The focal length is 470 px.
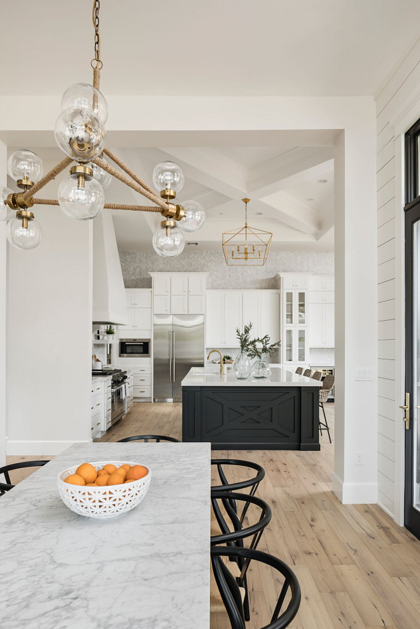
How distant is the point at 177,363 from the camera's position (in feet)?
29.8

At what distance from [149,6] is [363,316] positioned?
2.57 m

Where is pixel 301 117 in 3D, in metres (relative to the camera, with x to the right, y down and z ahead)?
(0.73, -1.58, 3.71)

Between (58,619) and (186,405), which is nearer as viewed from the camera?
(58,619)

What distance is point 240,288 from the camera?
384 inches

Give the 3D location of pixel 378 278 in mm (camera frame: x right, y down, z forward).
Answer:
(1326, -283, 3666)

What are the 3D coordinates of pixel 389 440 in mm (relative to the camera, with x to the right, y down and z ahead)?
(1319, 930, 3428)

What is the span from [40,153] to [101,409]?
3.15 metres

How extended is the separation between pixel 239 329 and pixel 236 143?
5.70 m

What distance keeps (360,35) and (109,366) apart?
6259mm

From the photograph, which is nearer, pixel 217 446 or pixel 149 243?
pixel 217 446

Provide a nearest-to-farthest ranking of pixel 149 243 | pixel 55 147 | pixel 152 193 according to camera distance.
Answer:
1. pixel 152 193
2. pixel 55 147
3. pixel 149 243

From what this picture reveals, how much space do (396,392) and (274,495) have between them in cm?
132

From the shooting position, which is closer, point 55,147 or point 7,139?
point 7,139

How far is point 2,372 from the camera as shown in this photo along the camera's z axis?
147 inches

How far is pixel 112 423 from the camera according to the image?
6.55m

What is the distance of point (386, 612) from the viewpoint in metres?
2.16

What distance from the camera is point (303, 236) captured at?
340 inches

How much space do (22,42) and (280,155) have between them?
10.6 ft

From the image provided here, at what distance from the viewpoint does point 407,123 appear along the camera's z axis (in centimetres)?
308

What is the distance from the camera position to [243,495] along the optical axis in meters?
1.86

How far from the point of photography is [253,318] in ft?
31.0

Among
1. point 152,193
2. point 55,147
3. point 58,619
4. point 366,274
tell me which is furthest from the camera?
point 55,147
